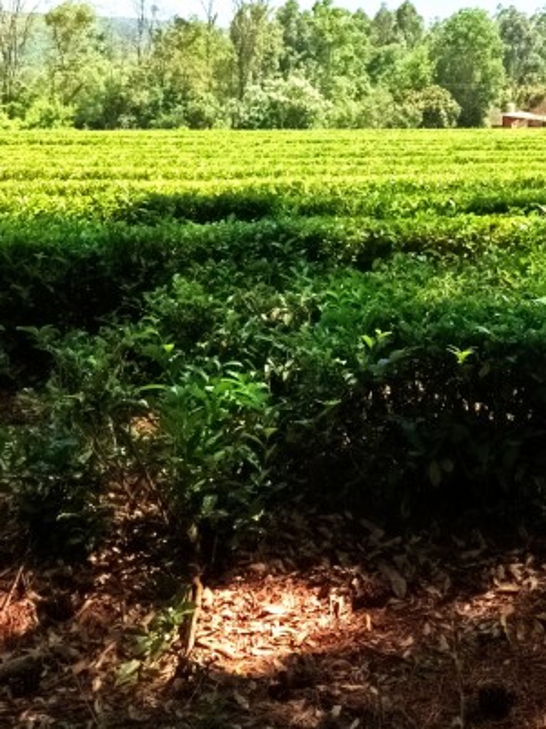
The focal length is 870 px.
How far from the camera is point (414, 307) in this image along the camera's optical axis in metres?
3.94

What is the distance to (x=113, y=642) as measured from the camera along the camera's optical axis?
3118 mm

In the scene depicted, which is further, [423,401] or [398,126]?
[398,126]

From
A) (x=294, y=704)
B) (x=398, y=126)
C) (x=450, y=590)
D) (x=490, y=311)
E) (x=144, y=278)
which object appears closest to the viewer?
(x=294, y=704)

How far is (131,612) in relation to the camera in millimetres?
3262

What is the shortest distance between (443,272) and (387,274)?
1.18ft

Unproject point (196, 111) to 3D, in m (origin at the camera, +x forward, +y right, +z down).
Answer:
(42.56, -3.80, -12.60)

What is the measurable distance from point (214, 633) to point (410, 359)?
3.98 feet

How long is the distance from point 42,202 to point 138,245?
6.51 metres

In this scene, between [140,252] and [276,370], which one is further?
[140,252]

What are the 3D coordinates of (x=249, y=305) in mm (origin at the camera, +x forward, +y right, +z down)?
(4589, -112, -324)

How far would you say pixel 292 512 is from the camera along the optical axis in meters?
3.64

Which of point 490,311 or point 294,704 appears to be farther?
point 490,311

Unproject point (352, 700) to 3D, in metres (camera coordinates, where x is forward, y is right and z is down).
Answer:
(2.77, 0.25, 0.94)

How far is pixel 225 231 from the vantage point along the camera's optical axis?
22.7 ft

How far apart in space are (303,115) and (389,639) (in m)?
43.4

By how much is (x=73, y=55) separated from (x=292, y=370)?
2283 inches

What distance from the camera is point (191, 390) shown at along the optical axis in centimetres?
348

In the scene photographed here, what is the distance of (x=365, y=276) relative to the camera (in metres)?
5.20

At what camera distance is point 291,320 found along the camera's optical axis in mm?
4388

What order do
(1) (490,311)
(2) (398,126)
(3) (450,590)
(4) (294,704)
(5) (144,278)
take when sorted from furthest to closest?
(2) (398,126), (5) (144,278), (1) (490,311), (3) (450,590), (4) (294,704)

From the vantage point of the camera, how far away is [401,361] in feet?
11.6

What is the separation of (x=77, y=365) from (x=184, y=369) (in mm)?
577
